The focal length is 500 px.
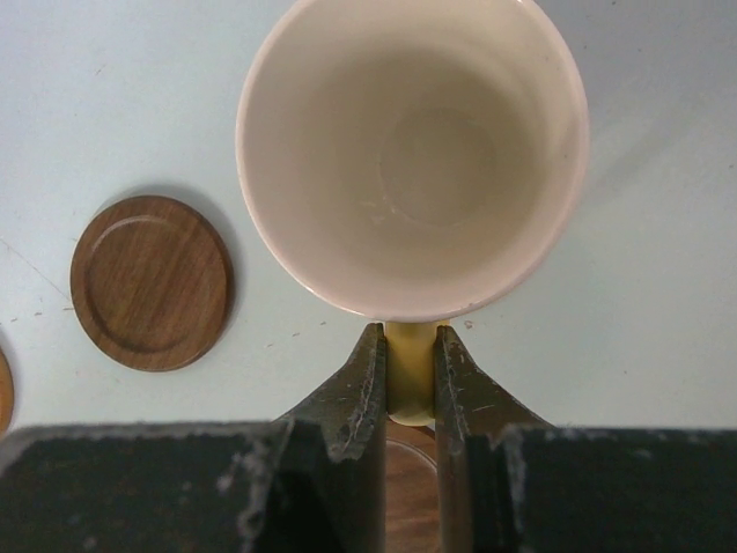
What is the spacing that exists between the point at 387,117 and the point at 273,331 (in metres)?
0.14

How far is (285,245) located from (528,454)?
0.09 meters

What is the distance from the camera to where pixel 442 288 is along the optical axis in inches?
4.75

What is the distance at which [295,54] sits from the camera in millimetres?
121

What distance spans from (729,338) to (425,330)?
0.17 metres

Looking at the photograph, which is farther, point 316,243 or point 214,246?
point 214,246

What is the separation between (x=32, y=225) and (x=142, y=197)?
0.07 metres

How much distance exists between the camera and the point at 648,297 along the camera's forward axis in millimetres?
212

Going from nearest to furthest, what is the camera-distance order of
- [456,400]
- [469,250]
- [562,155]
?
1. [456,400]
2. [562,155]
3. [469,250]

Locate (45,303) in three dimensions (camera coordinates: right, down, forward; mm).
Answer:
(-174, 15, 286)

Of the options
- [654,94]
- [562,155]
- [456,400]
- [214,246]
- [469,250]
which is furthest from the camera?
[214,246]

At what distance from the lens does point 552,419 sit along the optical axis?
226 mm

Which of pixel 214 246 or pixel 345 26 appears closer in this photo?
pixel 345 26

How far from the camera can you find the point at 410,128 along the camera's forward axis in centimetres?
15.8

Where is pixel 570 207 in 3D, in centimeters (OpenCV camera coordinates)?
(4.3, -1.5, 10.3)

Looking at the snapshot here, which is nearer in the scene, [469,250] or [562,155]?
[562,155]

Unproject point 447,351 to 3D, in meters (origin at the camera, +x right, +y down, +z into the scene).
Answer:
(0.019, 0.017, 0.116)

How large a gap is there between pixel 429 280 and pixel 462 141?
0.06 metres

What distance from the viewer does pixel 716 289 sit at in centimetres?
20.5

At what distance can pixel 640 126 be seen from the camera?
209mm

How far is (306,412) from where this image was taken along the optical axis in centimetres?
8.4

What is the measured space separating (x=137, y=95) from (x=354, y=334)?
0.543ft

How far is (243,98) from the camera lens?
4.63 inches
